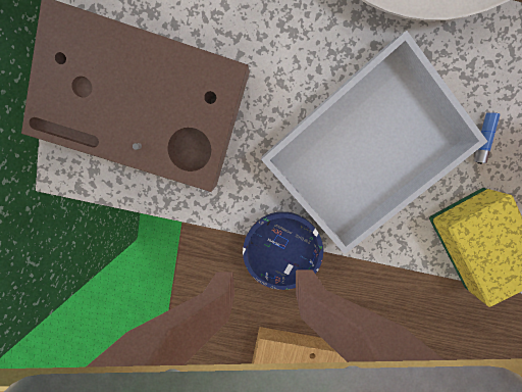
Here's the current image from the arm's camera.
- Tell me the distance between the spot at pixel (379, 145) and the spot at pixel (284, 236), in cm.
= 12.1
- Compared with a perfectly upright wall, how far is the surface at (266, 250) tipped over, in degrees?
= 90
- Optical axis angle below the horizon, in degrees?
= 78
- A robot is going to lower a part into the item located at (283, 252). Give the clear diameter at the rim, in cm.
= 6.7
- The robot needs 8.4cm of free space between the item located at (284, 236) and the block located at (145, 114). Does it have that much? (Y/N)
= N
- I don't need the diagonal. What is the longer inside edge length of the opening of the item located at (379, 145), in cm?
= 14.0
